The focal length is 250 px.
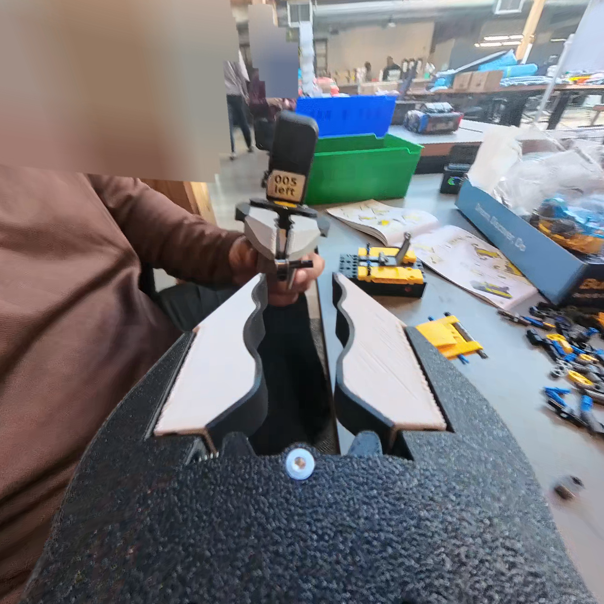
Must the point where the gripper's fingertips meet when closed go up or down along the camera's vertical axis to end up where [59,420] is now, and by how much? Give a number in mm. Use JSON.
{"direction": "down", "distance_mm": 97}

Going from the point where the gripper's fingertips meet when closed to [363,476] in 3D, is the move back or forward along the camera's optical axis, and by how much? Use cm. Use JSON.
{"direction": "back", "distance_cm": 10.3}

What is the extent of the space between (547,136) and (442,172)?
44.4 centimetres

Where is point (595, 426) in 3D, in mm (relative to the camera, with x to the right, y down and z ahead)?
(212, 90, 183)

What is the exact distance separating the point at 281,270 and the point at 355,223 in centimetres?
35.3

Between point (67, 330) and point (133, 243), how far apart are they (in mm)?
172

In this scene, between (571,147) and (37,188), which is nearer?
(37,188)

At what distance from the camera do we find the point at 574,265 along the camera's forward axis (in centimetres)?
26.5

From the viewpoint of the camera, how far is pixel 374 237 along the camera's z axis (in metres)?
0.432

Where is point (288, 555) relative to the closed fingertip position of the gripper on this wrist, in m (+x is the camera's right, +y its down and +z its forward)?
(-0.002, 0.054, -0.112)

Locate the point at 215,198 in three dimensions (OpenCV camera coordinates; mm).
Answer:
(-937, -1118, 2741)

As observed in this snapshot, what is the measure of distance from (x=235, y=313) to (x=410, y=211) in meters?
0.472

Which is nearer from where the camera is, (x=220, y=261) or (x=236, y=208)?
(x=236, y=208)

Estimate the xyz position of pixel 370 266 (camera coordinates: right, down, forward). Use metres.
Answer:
(0.083, -0.043, 0.305)

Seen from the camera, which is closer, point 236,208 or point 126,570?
point 126,570

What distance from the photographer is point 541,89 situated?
2.318 m

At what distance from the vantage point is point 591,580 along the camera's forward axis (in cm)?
13.2

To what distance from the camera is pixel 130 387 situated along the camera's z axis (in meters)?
0.227

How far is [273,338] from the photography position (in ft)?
1.735

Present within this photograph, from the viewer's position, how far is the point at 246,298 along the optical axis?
111 millimetres

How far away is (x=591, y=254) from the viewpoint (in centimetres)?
35.0

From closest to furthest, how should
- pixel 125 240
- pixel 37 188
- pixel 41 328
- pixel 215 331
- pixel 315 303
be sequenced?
pixel 215 331 < pixel 41 328 < pixel 37 188 < pixel 125 240 < pixel 315 303

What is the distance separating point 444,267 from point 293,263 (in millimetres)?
287

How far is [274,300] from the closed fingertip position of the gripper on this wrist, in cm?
12.4

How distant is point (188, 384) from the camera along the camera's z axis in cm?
7.3

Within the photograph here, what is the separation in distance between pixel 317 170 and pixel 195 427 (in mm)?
549

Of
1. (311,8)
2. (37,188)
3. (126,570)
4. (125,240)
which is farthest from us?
(311,8)
